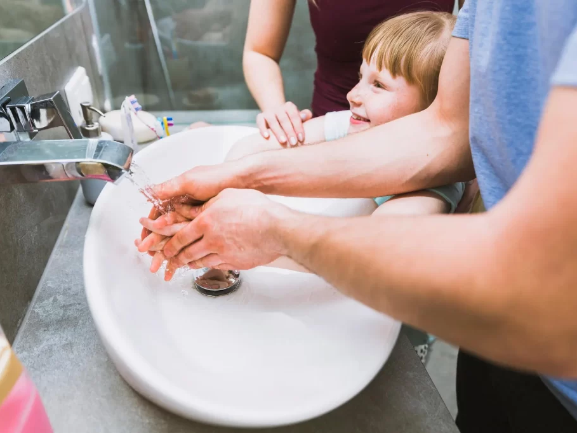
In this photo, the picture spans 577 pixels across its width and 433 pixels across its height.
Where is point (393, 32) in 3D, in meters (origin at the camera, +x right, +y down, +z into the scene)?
(0.24, -0.41, 0.93)

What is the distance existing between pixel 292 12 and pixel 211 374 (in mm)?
967

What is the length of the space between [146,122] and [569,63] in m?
1.02

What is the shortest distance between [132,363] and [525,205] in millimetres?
388

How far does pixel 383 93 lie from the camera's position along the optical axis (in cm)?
96

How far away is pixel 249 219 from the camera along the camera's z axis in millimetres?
563

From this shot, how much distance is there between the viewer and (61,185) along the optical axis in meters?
0.81

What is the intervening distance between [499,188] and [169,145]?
60 cm

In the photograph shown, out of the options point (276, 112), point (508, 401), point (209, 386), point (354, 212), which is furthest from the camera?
point (276, 112)

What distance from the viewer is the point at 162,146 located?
0.82 metres

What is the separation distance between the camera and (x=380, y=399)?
1.82 feet

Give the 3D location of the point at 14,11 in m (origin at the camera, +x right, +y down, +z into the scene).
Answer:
(-0.45, -0.34, 0.69)

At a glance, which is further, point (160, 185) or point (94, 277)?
point (160, 185)

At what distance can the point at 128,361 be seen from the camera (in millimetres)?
428

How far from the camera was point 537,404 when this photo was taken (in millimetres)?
580

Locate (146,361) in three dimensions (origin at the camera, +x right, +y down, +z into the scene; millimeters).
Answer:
(-151, 154, 442)

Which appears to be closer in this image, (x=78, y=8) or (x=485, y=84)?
(x=485, y=84)

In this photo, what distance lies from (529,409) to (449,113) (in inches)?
18.1

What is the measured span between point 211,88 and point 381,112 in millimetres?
806

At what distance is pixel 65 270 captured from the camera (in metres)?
0.72

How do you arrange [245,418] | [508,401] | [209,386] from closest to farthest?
1. [245,418]
2. [209,386]
3. [508,401]

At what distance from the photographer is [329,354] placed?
0.56 metres

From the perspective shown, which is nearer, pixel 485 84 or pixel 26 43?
pixel 485 84
